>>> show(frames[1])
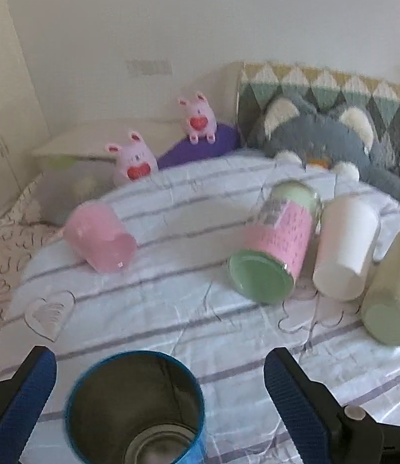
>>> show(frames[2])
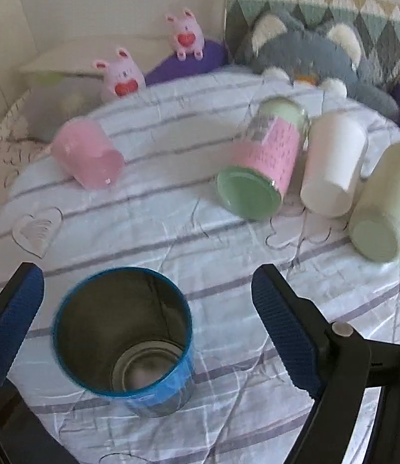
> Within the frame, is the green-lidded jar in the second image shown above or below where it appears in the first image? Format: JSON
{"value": "above"}
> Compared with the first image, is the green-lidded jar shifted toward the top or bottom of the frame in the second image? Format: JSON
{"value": "top"}
